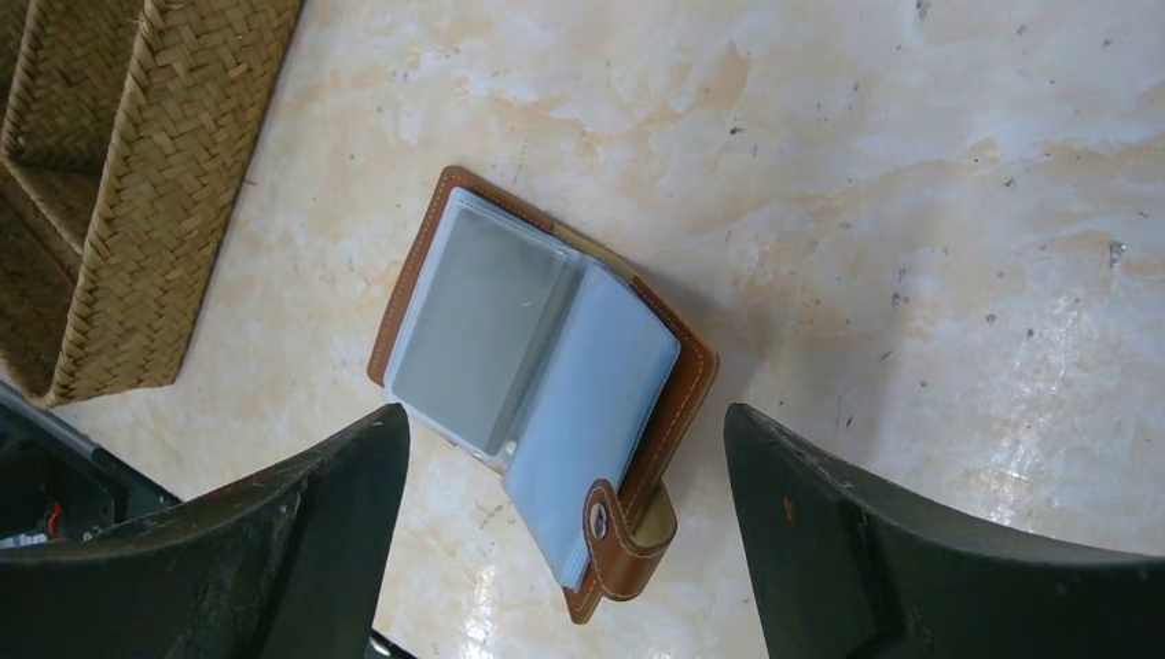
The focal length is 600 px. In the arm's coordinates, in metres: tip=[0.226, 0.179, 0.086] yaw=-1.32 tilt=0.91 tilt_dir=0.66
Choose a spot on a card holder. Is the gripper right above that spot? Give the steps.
Card holder: pixel (613, 521)
Spot straight below the gripper: (617, 397)
Offset right in the image ≈ 0.012 m
Offset up in the image ≈ -0.026 m
Image right, in the arm's axes = (cos(yaw), sin(yaw)) = (cos(-1.32), sin(-1.32)) = (0.248, -0.969)
Image up, in the arm's axes = (-sin(yaw), cos(yaw)) = (0.969, 0.248)
Move = offset right × image right + offset up × image up = 0.012 × (0.248, -0.969) + (-0.026) × (0.969, 0.248) = (-0.022, -0.018) m
Target = tip + move = (0.226, 0.179) + (-0.022, -0.018) = (0.204, 0.161) m
Distance to move = √((-0.022)² + (-0.018)²) = 0.028 m
Lined up (within 0.02 m)? 0.028 ≥ 0.02, so no
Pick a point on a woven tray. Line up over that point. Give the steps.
Woven tray: pixel (143, 76)
Spot straight below the gripper: (617, 397)
Offset right in the image ≈ -0.201 m
Offset up in the image ≈ 0.120 m
Image right, in the arm's axes = (cos(yaw), sin(yaw)) = (cos(-1.32), sin(-1.32)) = (0.248, -0.969)
Image up, in the arm's axes = (-sin(yaw), cos(yaw)) = (0.969, 0.248)
Move = offset right × image right + offset up × image up = -0.201 × (0.248, -0.969) + 0.120 × (0.969, 0.248) = (0.066, 0.225) m
Target = tip + move = (0.226, 0.179) + (0.066, 0.225) = (0.292, 0.404) m
Distance to move = √(0.066² + 0.225²) = 0.234 m
Lined up before moving (within 0.02 m)? 0.234 ≥ 0.02, so no
